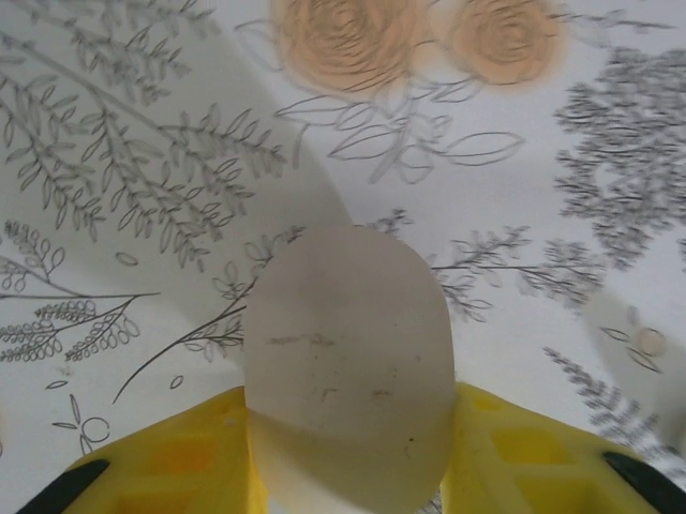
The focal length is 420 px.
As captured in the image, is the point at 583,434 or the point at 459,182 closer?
the point at 583,434

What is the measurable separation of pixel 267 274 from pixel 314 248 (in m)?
0.010

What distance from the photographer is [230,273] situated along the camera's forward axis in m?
0.107

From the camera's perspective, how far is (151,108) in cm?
10.7

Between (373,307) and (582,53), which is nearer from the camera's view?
(373,307)

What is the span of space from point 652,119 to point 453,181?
0.186 feet

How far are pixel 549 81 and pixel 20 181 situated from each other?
0.140 metres

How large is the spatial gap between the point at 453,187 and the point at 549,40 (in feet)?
0.156

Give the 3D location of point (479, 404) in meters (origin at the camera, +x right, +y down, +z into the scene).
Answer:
(0.025, 0.027, 0.077)

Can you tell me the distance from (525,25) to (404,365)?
0.096 m

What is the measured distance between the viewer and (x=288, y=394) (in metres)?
0.076

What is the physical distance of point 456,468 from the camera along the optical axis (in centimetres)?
7.2

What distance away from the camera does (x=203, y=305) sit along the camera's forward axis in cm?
10.7

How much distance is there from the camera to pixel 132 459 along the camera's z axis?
0.062 metres

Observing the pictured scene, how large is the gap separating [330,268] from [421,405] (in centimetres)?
3.0

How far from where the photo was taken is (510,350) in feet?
0.358

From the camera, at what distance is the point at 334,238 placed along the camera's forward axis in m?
0.080

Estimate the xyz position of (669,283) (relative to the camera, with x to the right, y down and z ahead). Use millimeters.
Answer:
(86, 7, 111)

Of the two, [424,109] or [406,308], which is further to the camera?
[424,109]

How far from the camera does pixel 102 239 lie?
10.6cm

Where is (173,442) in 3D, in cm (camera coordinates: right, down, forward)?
(-2.9, 3.1, 6.8)
